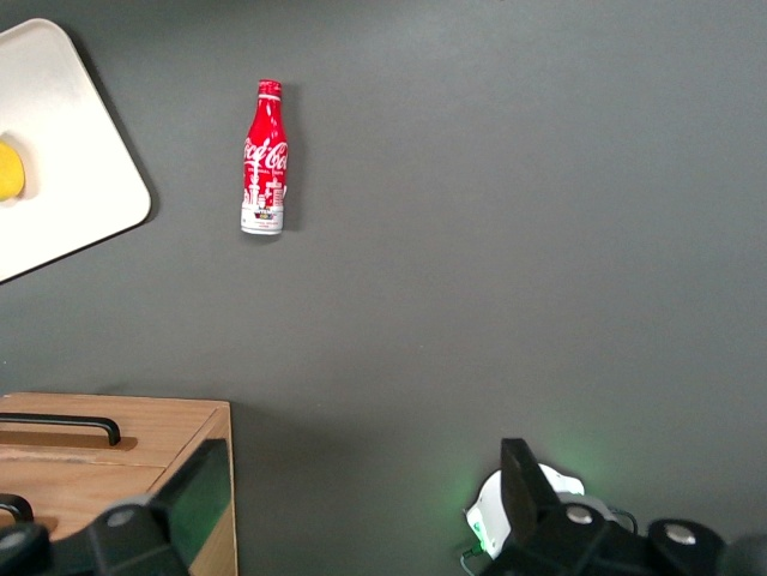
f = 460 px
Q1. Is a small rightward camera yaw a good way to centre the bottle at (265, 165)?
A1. no

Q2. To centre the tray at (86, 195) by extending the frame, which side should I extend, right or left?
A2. left

